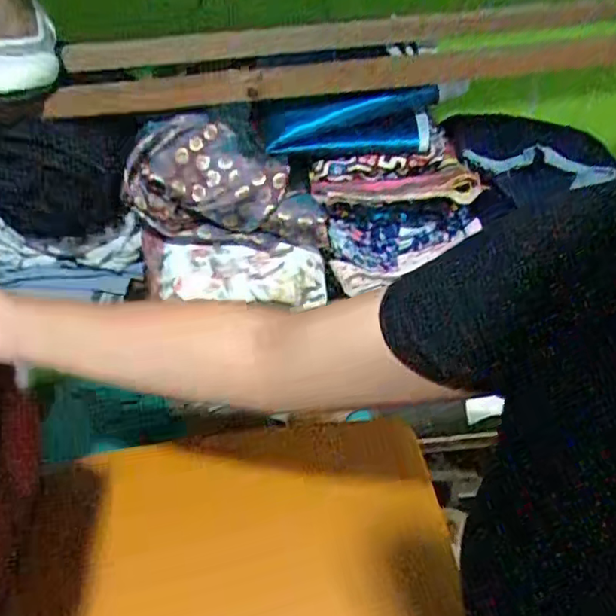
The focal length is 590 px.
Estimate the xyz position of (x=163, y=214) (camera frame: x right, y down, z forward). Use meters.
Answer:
(-0.161, -0.103, 0.659)

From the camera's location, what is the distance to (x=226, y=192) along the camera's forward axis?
2.165 feet

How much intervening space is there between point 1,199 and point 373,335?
0.560 meters

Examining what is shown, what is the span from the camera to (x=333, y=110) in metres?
0.681

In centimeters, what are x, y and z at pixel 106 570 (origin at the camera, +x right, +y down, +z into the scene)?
(-24.3, 31.6, 71.5)

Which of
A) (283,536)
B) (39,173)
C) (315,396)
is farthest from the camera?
(283,536)

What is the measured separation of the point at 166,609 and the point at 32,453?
249 millimetres

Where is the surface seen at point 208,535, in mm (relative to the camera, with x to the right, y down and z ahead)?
(-125, 286, 745)

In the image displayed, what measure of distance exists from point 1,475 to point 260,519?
0.314m

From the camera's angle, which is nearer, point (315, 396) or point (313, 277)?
point (315, 396)

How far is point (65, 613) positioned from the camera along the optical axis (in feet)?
2.276

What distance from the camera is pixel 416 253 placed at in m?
0.760

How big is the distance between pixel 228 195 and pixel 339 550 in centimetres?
45.4

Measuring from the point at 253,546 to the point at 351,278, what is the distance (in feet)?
1.179

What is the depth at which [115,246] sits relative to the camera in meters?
0.750

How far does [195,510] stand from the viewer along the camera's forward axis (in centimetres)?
74.9

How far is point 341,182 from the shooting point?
2.289 feet

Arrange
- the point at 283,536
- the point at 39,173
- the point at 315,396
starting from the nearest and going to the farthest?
the point at 315,396 → the point at 39,173 → the point at 283,536

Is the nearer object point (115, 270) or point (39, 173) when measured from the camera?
point (39, 173)

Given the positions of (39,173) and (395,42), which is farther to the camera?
(395,42)

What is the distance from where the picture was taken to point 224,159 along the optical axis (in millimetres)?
658

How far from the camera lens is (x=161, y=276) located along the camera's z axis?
70.3 centimetres

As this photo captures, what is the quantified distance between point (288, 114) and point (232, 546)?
0.527 meters
